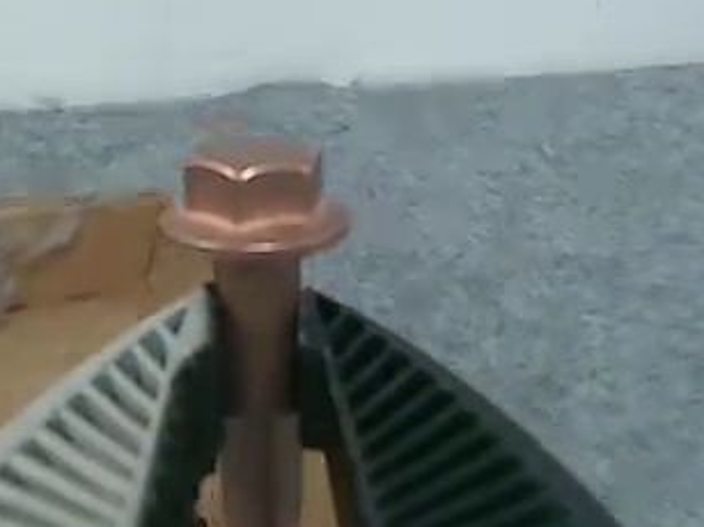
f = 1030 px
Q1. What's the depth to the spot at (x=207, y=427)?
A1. 0.118 m.

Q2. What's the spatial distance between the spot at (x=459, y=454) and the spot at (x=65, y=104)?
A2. 0.380 m.

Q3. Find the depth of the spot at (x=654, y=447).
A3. 0.329 m.

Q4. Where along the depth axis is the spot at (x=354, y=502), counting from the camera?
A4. 0.098 m.

